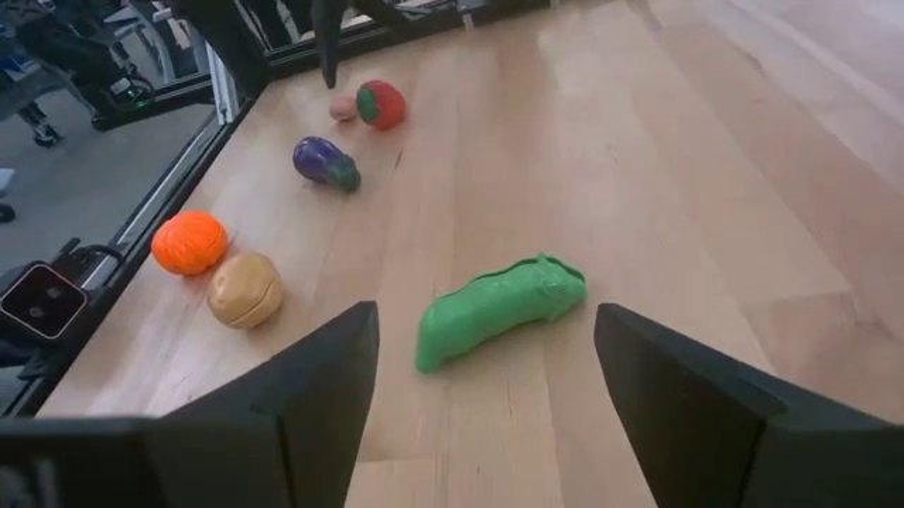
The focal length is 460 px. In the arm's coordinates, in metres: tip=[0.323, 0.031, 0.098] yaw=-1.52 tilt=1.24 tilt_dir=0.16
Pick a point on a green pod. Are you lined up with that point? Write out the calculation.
Green pod: pixel (497, 311)
Going straight down, the gripper lands at: (557, 503)
Error right in the image ≈ -0.012 m
Error up in the image ≈ 0.080 m
Image right, in the arm's axes = (cos(yaw), sin(yaw)) = (cos(-1.52), sin(-1.52)) = (0.051, -0.999)
Image up, in the arm's axes = (-sin(yaw), cos(yaw)) = (0.999, 0.051)
Move = error right * image right + error up * image up = -0.012 * (0.051, -0.999) + 0.080 * (0.999, 0.051) = (0.079, 0.016) m
Target = tip + move = (0.323, 0.031) + (0.079, 0.016) = (0.402, 0.047) m
Length of the move = sqrt(0.079^2 + 0.016^2) = 0.081 m
Lined up (within 0.02 m)? 0.081 >= 0.02, so no
